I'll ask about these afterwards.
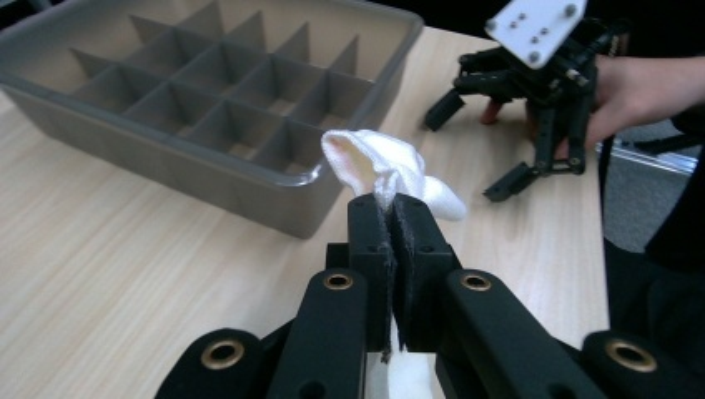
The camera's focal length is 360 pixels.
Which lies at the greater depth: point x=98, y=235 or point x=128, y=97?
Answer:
point x=128, y=97
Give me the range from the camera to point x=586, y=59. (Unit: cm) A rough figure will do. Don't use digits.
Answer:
twenty-five centimetres
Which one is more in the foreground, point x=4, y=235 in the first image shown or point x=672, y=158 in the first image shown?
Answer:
point x=4, y=235 in the first image shown
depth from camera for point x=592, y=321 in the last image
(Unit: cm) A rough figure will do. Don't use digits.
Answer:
twenty-four centimetres
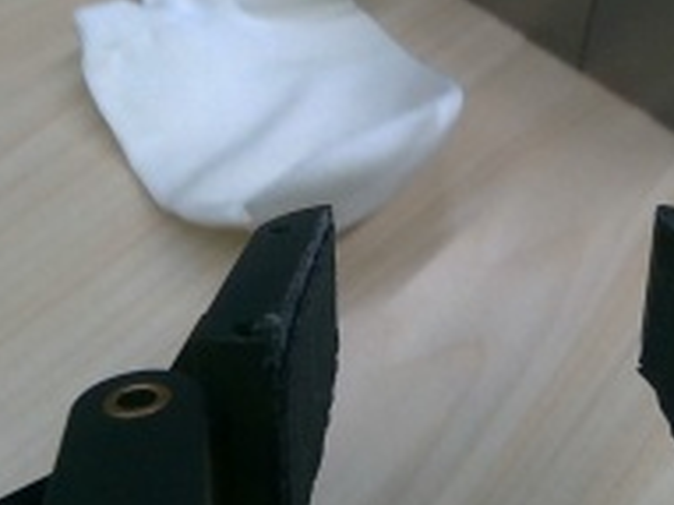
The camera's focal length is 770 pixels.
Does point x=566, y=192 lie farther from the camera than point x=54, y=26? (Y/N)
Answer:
N
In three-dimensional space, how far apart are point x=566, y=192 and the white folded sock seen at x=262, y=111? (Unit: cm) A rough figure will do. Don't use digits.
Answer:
nine centimetres
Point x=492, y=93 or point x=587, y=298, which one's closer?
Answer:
point x=587, y=298
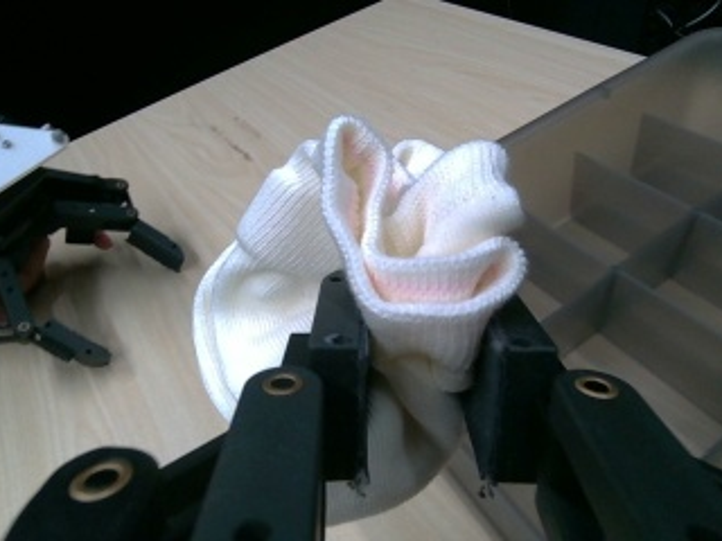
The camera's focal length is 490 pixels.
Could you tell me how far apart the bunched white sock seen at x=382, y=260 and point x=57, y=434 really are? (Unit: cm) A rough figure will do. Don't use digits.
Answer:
twenty-eight centimetres
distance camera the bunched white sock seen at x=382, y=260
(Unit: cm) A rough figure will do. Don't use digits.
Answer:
eight centimetres
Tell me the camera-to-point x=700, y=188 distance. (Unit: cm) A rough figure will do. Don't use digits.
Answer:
twenty-nine centimetres
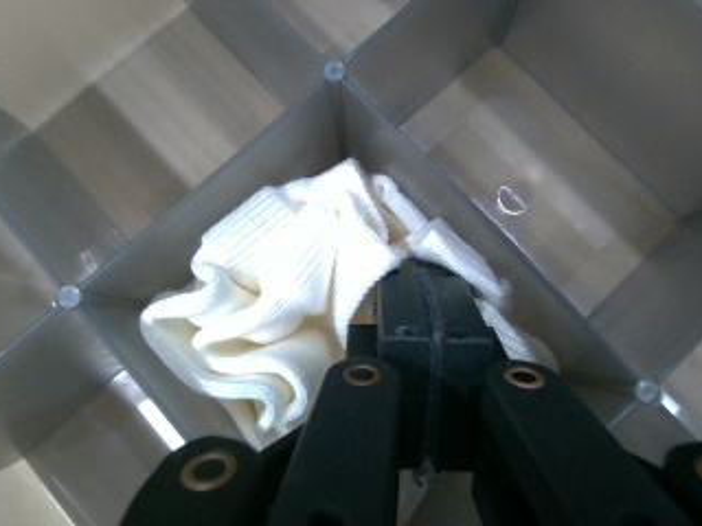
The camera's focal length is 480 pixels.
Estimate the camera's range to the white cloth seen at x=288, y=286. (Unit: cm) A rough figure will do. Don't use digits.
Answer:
nine centimetres
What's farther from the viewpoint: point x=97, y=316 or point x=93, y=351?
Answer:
point x=93, y=351
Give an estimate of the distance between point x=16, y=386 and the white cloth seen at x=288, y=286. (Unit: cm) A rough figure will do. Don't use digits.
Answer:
five centimetres
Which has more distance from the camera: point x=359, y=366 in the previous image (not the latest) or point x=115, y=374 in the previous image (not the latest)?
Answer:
point x=115, y=374 in the previous image (not the latest)
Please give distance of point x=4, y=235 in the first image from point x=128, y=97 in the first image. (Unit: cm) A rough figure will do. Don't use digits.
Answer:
fifteen centimetres
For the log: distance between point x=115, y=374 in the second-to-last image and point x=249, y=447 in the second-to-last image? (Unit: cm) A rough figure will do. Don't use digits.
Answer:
twenty-eight centimetres
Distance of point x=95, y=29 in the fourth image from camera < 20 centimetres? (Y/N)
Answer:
Y
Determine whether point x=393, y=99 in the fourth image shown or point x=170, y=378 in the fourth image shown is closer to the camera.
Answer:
point x=170, y=378 in the fourth image shown
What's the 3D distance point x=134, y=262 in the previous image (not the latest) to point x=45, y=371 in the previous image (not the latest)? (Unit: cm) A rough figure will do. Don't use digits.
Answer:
ten centimetres
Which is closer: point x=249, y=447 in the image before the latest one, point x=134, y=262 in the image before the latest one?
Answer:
point x=249, y=447 in the image before the latest one
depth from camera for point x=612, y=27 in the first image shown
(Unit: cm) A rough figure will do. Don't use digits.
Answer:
twenty-five centimetres
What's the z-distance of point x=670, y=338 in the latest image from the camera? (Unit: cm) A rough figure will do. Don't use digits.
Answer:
eight centimetres
